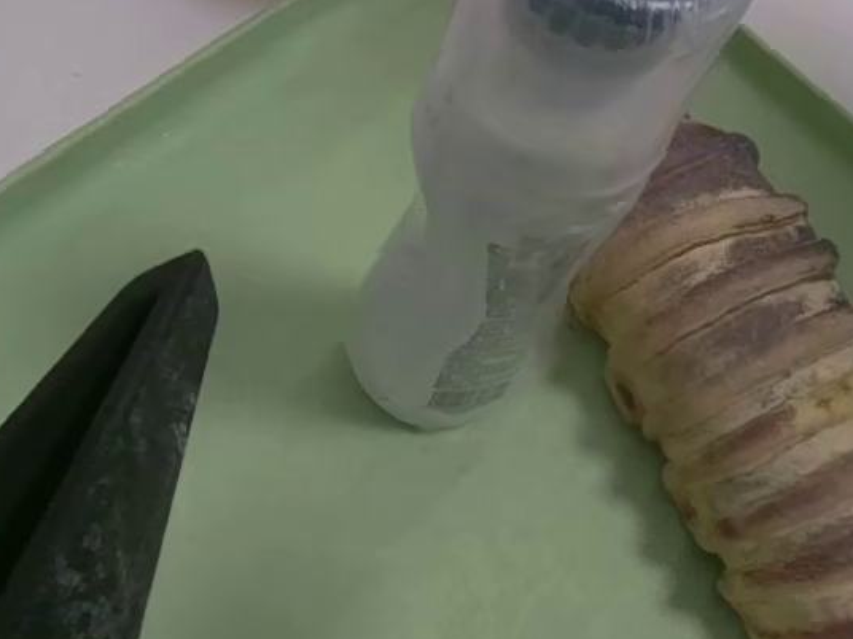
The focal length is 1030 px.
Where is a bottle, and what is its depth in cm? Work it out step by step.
Location: (530, 159)
Opposite edges: (424, 92), (658, 165)
Apparent size = √((658 − 424)² + (165 − 92)²) = 245 px
True size ≈ 3.8 cm
Distance from the camera = focal length × true size / apparent size = 1030 × 3.8 / 245 = 16.0 cm
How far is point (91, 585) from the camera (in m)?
0.085
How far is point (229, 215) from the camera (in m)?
0.268
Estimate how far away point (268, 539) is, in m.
0.236
